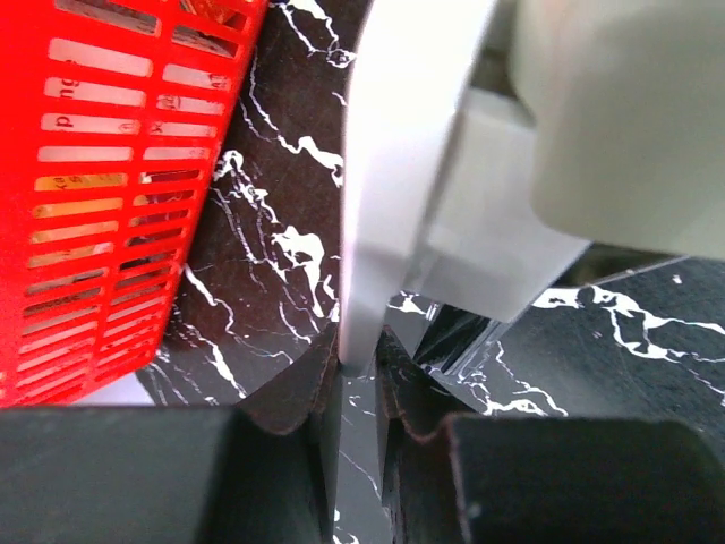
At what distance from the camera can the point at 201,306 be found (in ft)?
1.081

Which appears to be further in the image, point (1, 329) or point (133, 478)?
point (1, 329)

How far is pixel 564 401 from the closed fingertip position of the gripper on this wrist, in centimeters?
10.6

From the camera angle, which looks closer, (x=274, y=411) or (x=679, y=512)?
(x=679, y=512)

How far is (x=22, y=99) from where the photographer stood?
6.60 inches

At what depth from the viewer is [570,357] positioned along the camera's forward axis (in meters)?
0.188

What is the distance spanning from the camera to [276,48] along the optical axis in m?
0.245

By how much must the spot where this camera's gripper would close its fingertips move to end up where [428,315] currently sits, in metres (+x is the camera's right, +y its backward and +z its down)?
(0.034, -0.073, 0.000)

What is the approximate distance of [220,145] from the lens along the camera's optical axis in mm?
269

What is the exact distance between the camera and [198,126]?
247 mm

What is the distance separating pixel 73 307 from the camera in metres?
0.255

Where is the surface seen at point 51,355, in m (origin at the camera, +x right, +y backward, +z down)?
(-0.190, -0.266, 0.048)

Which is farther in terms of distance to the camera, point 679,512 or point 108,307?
point 108,307

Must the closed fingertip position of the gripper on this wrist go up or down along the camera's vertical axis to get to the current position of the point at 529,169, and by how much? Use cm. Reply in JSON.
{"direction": "up", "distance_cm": 3.5}

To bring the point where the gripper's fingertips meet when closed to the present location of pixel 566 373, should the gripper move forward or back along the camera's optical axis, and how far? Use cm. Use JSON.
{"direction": "forward", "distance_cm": 4.1}

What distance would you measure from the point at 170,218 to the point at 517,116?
261 mm

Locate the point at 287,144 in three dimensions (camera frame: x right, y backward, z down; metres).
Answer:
(-0.044, -0.254, -0.076)

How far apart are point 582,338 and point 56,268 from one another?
0.257 m

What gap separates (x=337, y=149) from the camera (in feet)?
0.773

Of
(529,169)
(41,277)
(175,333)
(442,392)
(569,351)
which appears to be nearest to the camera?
(529,169)

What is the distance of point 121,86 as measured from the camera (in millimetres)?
195

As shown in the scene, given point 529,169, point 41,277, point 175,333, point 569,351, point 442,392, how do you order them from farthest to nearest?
point 175,333
point 41,277
point 569,351
point 442,392
point 529,169

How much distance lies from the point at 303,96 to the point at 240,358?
182 millimetres

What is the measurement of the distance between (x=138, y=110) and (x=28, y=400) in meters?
0.198

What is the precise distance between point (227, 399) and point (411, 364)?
0.265m

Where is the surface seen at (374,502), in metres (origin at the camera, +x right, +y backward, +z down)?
(0.006, -0.267, 0.138)

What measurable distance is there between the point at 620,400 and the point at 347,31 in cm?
21.1
